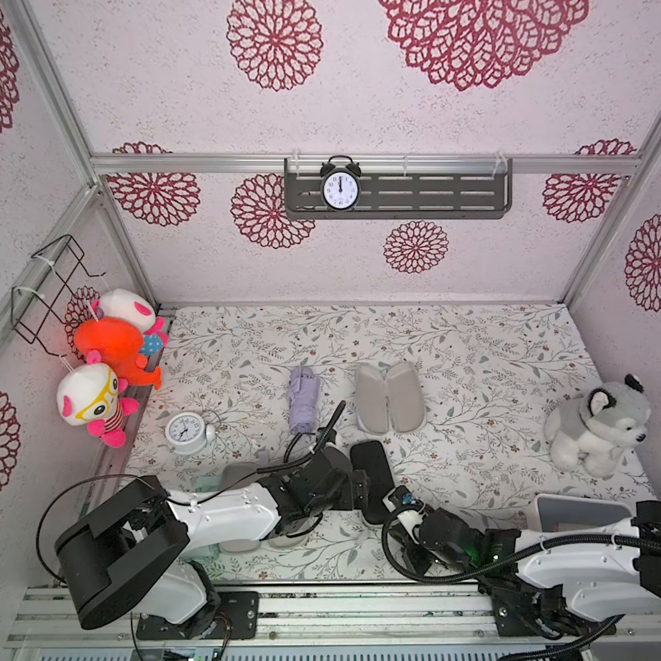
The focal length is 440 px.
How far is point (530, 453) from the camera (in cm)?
95.7
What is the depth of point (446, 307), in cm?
124.2
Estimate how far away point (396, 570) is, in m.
0.652
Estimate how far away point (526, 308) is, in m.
1.240
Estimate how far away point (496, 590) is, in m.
0.627
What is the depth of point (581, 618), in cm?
62.8
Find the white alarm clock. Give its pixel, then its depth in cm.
(187, 433), 94.7 cm
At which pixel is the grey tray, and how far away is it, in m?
(547, 509), 0.820 m
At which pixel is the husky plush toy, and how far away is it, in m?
(588, 434), 0.860 m
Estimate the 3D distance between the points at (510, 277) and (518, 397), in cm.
37.1
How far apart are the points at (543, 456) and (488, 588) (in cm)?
40.6
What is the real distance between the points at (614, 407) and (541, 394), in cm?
26.2
